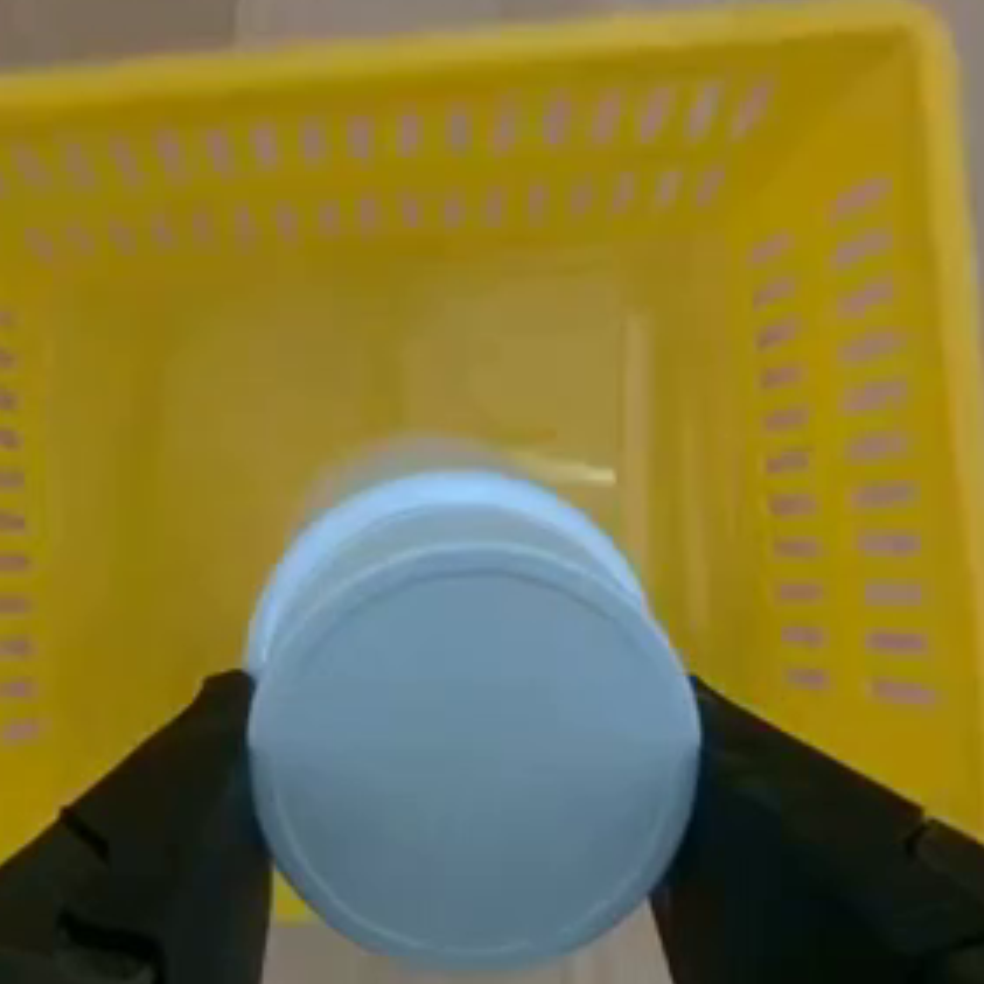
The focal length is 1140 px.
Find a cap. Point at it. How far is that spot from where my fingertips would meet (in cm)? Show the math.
Where the fingertips would meet: at (448, 721), depth ~ 10.9 cm
Cap: at (477, 765), depth ~ 8.3 cm
Ahead = object depth - fingertip depth = 8.3 - 10.9 = -2.6 cm
Right of the fingertips ~ 0.0 cm
Down from the fingertips ~ -0.1 cm
Distance = sqrt(ahead**2 + right**2 + down**2) = sqrt((-2.6)**2 + 0.0**2 + (-0.1)**2) = 2.6 cm
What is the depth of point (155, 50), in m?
0.206
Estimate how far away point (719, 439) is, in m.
0.195
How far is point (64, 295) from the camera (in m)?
0.199
